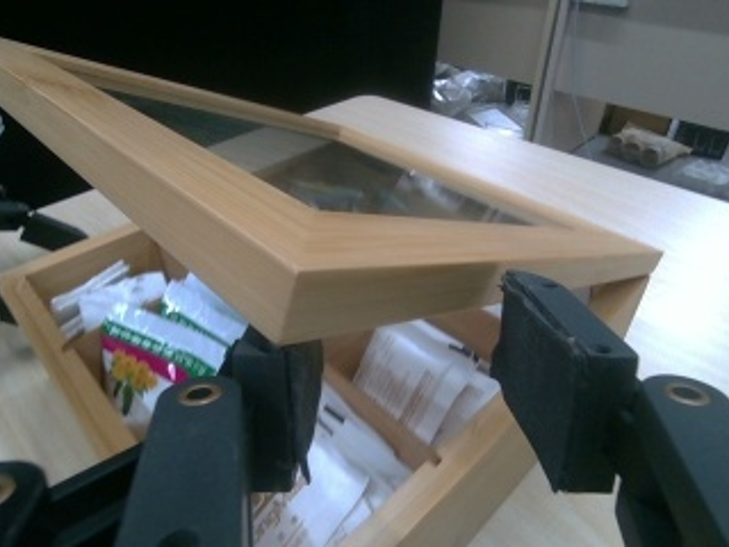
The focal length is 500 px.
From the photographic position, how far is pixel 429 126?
1.907 feet

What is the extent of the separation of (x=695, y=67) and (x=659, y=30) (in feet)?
0.471

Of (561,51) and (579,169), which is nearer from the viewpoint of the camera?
(579,169)

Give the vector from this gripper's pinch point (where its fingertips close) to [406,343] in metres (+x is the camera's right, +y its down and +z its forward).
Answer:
(0.009, 0.024, 0.106)

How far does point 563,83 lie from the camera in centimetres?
163.0

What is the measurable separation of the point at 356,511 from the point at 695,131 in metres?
2.306

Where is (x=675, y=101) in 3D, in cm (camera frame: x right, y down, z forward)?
(91.2, -50.5, 143.8)

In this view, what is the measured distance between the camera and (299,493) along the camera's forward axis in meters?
0.192

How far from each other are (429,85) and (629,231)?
1.124 metres

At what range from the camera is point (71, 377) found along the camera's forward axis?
19.2 centimetres

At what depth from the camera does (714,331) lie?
0.311m

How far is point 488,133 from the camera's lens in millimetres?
564

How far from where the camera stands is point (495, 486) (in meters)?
0.199

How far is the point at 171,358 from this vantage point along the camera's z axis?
0.678 feet

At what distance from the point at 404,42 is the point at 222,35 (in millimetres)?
540

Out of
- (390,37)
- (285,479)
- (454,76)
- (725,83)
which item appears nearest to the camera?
(285,479)

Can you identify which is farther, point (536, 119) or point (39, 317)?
point (536, 119)

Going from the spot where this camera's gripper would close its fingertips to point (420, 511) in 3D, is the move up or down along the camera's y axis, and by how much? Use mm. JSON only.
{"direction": "down", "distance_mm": 65}

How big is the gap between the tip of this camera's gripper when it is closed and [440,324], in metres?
0.131

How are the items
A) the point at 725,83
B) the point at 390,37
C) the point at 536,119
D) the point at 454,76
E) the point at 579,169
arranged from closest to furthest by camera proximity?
the point at 579,169, the point at 390,37, the point at 725,83, the point at 536,119, the point at 454,76

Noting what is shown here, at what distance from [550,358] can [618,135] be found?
2198 mm

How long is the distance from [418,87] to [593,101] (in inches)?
35.75

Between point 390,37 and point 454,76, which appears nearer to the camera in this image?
point 390,37

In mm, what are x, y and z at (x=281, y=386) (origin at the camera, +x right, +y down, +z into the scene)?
(-12, 17, 73)

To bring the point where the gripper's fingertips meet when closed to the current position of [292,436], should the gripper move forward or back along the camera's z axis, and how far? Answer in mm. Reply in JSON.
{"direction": "back", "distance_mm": 37}

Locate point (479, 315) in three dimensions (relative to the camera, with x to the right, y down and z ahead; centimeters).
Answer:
(5.2, 1.9, 22.3)

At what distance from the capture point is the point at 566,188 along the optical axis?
1.520 ft
